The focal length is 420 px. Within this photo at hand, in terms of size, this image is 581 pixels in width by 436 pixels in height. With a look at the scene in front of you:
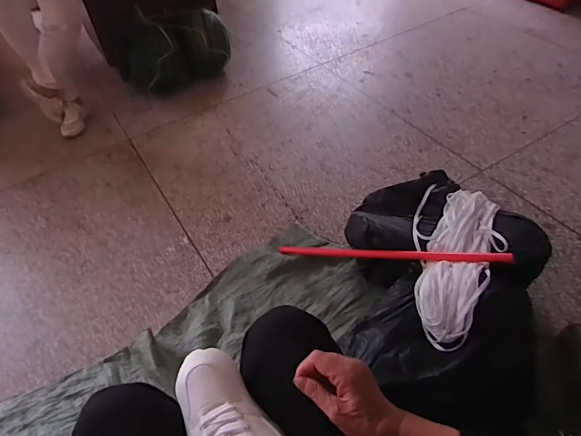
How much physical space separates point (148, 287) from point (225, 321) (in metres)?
0.27

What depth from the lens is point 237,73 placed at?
2.04 m

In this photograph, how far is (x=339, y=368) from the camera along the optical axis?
0.48m

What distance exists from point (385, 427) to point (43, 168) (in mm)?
1616

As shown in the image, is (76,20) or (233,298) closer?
(233,298)

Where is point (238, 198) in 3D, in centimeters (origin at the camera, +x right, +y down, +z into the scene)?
(-17.6, -6.7, 143.7)

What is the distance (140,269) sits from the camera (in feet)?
4.13

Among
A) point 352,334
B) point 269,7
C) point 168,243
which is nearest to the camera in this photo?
point 352,334

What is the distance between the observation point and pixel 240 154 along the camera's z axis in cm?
160.1

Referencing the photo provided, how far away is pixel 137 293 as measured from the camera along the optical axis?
3.947ft

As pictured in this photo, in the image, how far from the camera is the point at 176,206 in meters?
1.43

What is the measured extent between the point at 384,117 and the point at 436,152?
0.935 feet

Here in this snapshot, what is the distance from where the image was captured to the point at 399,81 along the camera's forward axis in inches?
76.27

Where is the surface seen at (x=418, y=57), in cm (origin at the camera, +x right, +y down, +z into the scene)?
(64.5, -80.9, 212.5)

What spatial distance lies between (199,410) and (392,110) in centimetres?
152.3

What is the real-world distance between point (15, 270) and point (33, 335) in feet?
0.85

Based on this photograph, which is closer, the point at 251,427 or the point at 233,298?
the point at 251,427

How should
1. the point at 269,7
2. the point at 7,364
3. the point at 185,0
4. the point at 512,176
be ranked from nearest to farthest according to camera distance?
the point at 7,364 < the point at 512,176 < the point at 185,0 < the point at 269,7

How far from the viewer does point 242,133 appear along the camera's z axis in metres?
1.69

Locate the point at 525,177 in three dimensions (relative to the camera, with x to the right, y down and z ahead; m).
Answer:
(0.810, -0.138, 1.452)

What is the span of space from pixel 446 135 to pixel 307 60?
2.782 feet

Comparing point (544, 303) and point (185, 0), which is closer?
point (544, 303)

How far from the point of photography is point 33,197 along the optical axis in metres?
1.50
